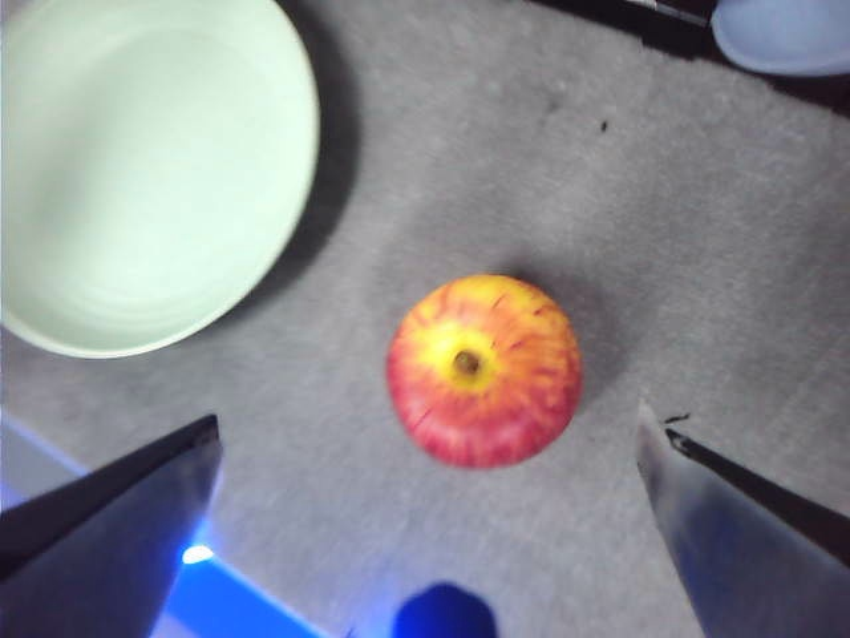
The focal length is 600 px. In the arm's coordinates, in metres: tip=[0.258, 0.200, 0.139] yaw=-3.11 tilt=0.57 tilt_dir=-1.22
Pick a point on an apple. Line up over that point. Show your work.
Apple: at (482, 359)
Where the gripper would land: (474, 428)
Offset right in the picture ≈ 0.002 m
Offset up in the picture ≈ 0.024 m
Picture right, in the arm's axes = (cos(yaw), sin(yaw)) = (cos(-3.11), sin(-3.11)) = (-1.000, -0.032)
Picture up, in the arm's axes = (-sin(yaw), cos(yaw)) = (0.032, -1.000)
Move = offset right × picture right + offset up × picture up = 0.002 × (-1.000, -0.032) + 0.024 × (0.032, -1.000) = (-0.001, -0.024) m
New position = tip + move = (0.258, 0.200) + (-0.001, -0.024) = (0.257, 0.176) m
Distance to move = √((-0.001)² + (-0.024)²) = 0.024 m
Lined up to begin with (within 0.02 m)? 0.024 ≥ 0.02, so no
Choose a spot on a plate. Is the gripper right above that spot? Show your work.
Plate: at (161, 120)
Where the gripper would land: (474, 428)
Offset right in the picture ≈ -0.171 m
Offset up in the picture ≈ 0.154 m
Picture right, in the arm's axes = (cos(yaw), sin(yaw)) = (cos(-3.11), sin(-3.11)) = (-1.000, -0.032)
Picture up, in the arm's axes = (-sin(yaw), cos(yaw)) = (0.032, -1.000)
Move = offset right × picture right + offset up × picture up = -0.171 × (-1.000, -0.032) + 0.154 × (0.032, -1.000) = (0.176, -0.149) m
New position = tip + move = (0.258, 0.200) + (0.176, -0.149) = (0.434, 0.051) m
Distance to move = √(0.176² + (-0.149)²) = 0.231 m
Lined up (within 0.02 m)? 0.231 ≥ 0.02, so no
